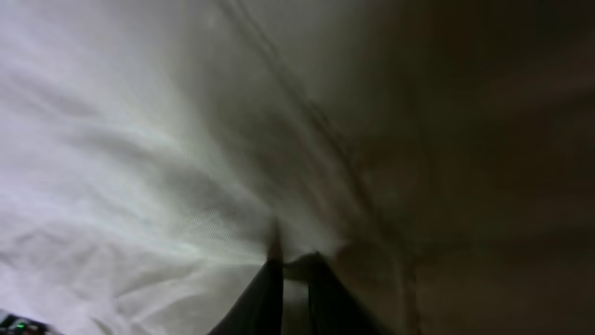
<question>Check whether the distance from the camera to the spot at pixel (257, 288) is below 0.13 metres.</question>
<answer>Yep.</answer>
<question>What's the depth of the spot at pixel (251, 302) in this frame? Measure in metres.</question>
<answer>Looks like 0.065 metres.</answer>
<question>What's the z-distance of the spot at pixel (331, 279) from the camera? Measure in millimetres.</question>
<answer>Depth: 77 millimetres.</answer>
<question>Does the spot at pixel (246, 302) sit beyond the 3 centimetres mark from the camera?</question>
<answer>Yep.</answer>
